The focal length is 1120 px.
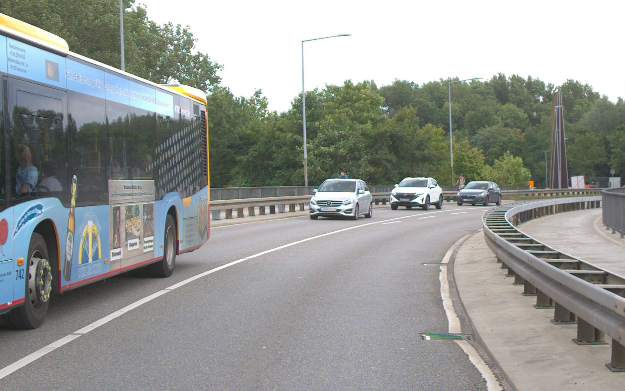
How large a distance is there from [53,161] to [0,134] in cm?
101

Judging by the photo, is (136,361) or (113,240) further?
(113,240)

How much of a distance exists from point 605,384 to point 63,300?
608 cm

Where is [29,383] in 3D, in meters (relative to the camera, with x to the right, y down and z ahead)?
(-2.03, 1.37, 8.04)

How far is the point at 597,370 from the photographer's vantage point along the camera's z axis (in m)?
8.29

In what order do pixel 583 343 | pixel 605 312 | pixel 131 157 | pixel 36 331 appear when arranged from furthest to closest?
pixel 131 157
pixel 36 331
pixel 583 343
pixel 605 312

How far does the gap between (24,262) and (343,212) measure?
3138cm

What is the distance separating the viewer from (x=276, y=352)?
974cm

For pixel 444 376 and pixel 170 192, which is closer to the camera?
pixel 444 376

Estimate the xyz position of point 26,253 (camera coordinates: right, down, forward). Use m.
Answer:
(-2.62, 0.57, 10.27)

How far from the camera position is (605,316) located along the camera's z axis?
25.5 ft

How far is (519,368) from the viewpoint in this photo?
344 inches

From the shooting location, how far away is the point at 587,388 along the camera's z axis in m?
7.81

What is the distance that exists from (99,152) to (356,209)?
22.7 metres

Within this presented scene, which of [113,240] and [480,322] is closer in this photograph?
[480,322]

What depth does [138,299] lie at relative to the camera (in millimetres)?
13683

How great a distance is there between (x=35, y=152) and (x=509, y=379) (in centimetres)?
498

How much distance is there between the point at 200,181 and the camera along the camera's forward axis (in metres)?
18.2

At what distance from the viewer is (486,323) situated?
11.6m

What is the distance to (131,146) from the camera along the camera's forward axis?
17.4m

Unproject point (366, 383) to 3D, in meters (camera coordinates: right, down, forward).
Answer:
(0.42, 1.44, 8.40)

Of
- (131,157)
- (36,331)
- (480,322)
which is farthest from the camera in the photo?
(131,157)

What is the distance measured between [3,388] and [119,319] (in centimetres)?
398
